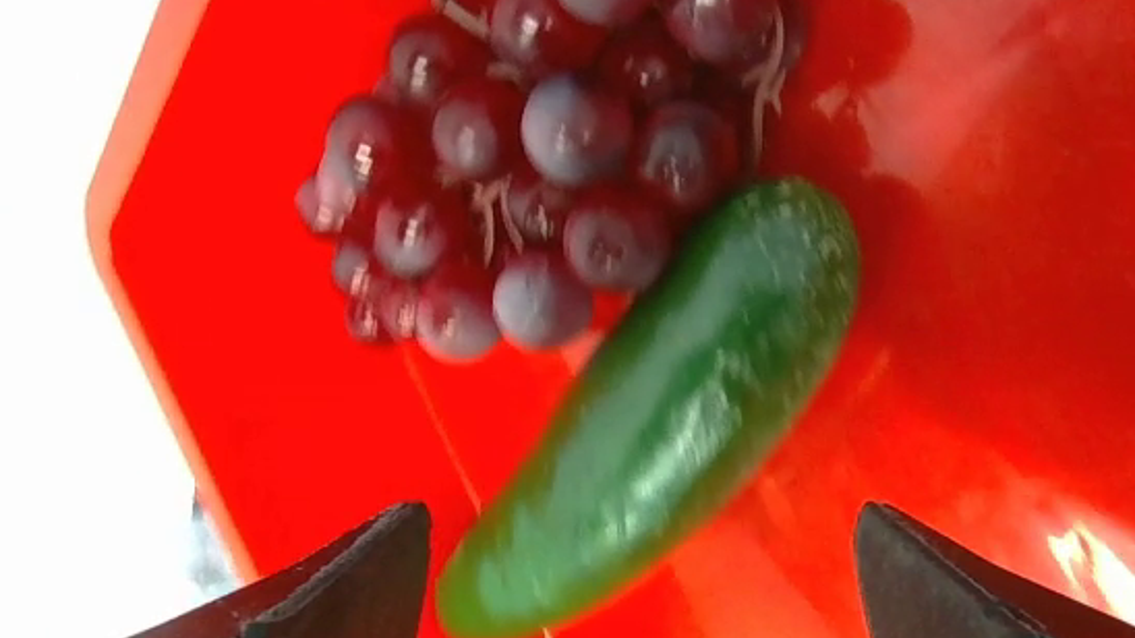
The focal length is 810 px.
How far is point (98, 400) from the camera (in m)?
0.36
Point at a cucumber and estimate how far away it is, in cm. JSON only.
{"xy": [676, 411], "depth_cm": 16.3}
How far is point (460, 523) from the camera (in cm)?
27.2
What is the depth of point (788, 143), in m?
0.18
